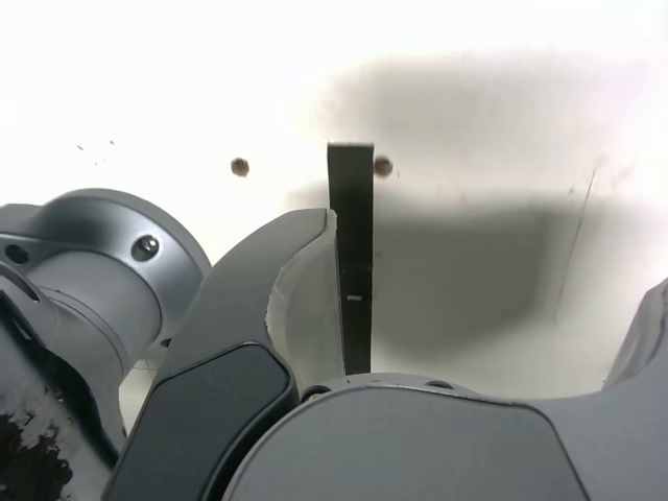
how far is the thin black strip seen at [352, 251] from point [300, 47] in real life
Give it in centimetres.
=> 9.3 centimetres.
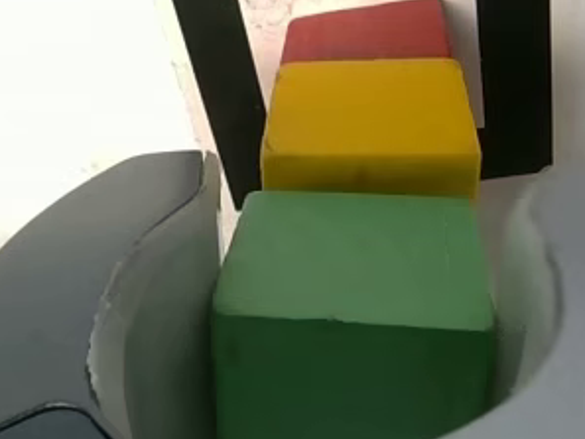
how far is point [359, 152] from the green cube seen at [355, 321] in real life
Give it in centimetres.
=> 4.3 centimetres.
